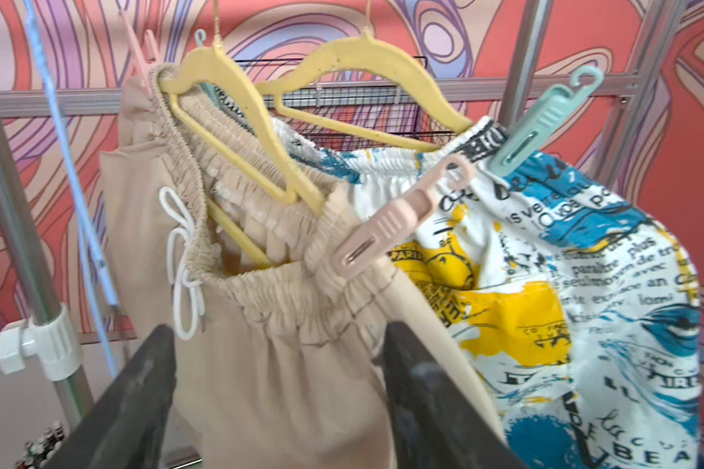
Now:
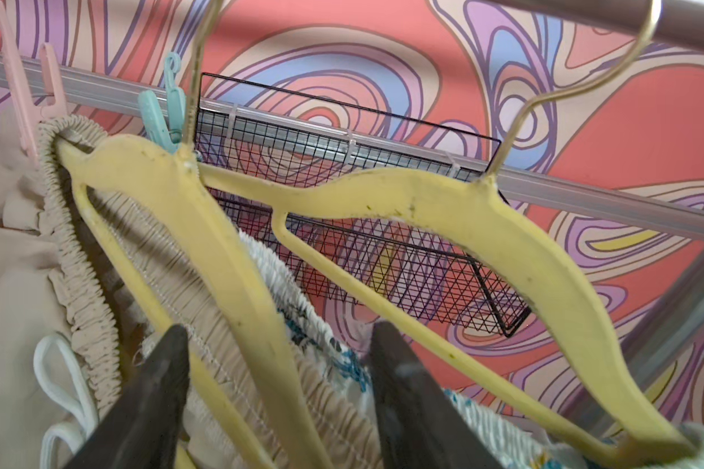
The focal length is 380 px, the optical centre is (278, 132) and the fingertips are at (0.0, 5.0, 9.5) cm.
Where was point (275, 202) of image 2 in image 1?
[270, 93]
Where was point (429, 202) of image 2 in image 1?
[346, 55]
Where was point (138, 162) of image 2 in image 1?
[199, 63]
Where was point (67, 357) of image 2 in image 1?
[175, 197]
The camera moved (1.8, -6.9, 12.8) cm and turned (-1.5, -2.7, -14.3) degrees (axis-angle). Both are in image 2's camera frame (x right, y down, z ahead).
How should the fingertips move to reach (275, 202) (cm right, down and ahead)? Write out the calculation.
Match in image 1: (270, 93)
Lens distortion: small, but non-square pixels can throw off triangulation
Depth by eye ≈ 18.2 cm
Right of the camera ≈ -0.2 cm
Down from the camera ≈ 3.2 cm
From the fingertips = (right, down, depth) − fingertips = (-0.2, 3.2, 18.2) − (0.0, 5.0, 9.5) = (-0.2, -1.8, 8.7) cm
Between the fingers? no
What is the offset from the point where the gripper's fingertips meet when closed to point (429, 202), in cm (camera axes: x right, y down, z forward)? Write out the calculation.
Match in image 1: (346, 55)
Lens distortion: small, but non-square pixels can throw off triangulation
Depth by eye ≈ 14.1 cm
Right of the camera ≈ 5.6 cm
Down from the camera ≈ 2.4 cm
From the fingertips = (right, down, depth) − fingertips = (5.6, 2.4, 14.1) − (0.0, 5.0, 9.5) = (5.6, -2.6, 4.6) cm
Between the fingers? no
